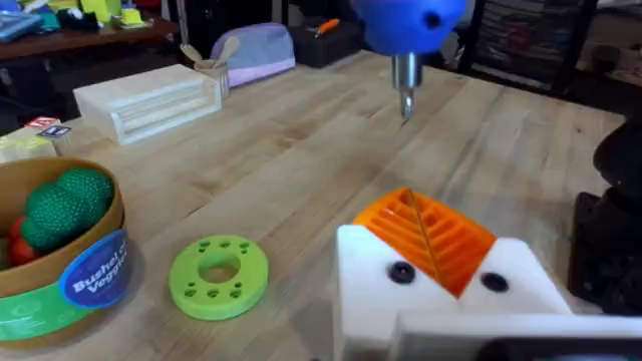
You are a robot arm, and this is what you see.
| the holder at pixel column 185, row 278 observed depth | 13 inches |
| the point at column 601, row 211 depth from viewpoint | 15 inches |
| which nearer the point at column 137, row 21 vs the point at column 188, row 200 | the point at column 188, row 200 |
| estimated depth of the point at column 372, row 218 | 6 inches |
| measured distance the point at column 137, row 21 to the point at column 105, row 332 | 57 inches |
